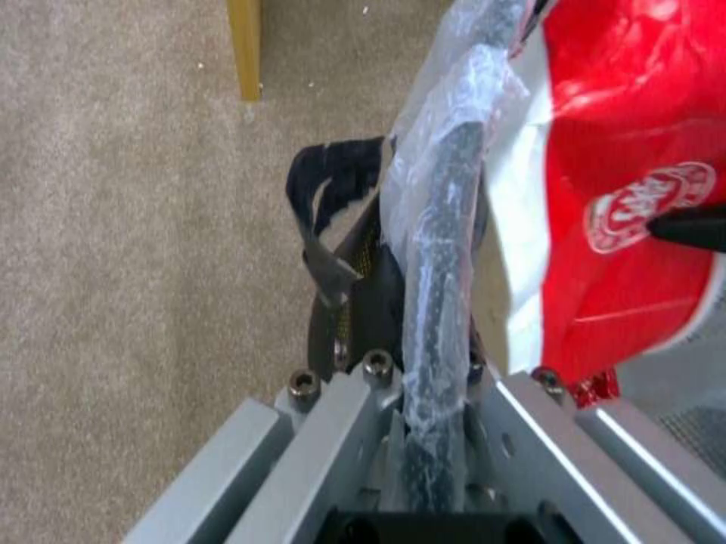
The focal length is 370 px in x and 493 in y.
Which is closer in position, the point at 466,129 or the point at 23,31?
the point at 466,129

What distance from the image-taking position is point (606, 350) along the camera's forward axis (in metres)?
0.170

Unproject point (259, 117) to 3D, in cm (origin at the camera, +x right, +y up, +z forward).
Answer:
(-13.9, 16.2, 50.6)

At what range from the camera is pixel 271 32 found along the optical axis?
55.0cm

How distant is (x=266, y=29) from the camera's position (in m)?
0.550

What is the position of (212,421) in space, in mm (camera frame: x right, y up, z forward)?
(-157, -117, 389)

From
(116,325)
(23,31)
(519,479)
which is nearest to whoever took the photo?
(519,479)

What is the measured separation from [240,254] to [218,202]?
0.061 metres

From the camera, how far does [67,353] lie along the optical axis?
1.277 ft

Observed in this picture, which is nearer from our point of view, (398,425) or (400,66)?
(398,425)

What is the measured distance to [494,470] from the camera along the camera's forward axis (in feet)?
0.302

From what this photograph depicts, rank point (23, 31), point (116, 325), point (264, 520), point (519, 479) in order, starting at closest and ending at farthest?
point (264, 520) < point (519, 479) < point (116, 325) < point (23, 31)

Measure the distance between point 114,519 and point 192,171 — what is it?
0.302 m

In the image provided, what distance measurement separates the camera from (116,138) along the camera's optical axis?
1.538 feet

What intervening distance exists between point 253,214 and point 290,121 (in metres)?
0.119

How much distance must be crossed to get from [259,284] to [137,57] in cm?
31.0

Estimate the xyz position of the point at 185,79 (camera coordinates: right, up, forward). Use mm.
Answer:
(-242, 203, 508)

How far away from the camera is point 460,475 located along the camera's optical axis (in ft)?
0.302

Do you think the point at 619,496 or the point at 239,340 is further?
the point at 239,340

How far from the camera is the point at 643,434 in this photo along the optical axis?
3.00 inches

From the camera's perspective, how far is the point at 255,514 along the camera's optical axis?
6.4 centimetres

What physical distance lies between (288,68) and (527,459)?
0.542 meters

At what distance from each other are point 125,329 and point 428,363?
16.33 inches
